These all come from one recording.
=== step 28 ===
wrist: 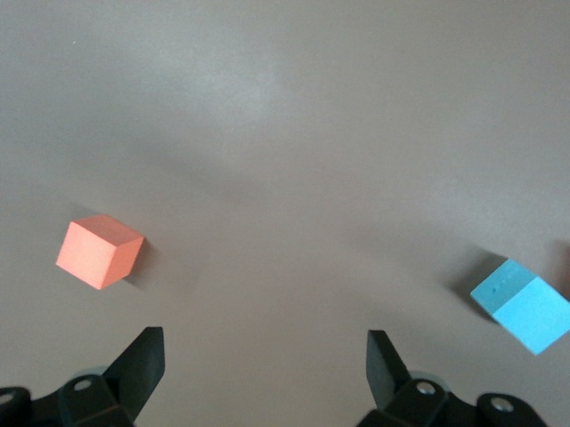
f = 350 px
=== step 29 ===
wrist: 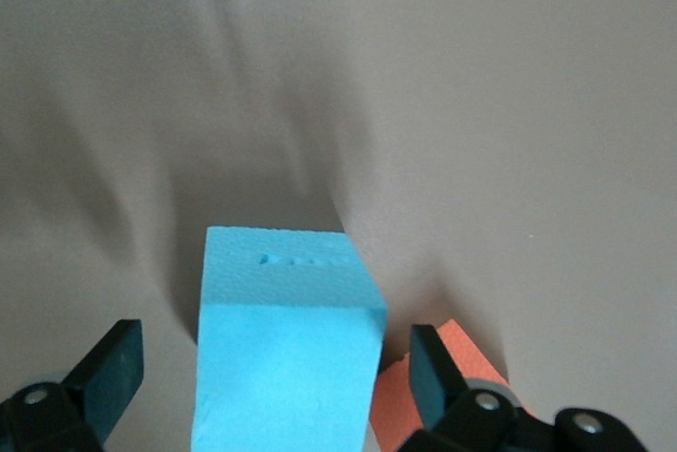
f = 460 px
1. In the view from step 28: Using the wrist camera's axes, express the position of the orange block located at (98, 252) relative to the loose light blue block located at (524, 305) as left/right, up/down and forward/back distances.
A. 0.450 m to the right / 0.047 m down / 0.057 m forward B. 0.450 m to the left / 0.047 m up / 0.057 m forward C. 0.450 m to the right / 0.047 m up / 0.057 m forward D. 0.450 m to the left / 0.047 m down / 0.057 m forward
B
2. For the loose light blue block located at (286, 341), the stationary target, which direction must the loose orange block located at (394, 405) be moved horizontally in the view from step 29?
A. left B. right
A
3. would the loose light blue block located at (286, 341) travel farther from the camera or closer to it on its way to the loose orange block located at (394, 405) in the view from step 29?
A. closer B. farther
B
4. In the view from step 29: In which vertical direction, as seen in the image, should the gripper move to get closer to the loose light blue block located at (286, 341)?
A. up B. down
A
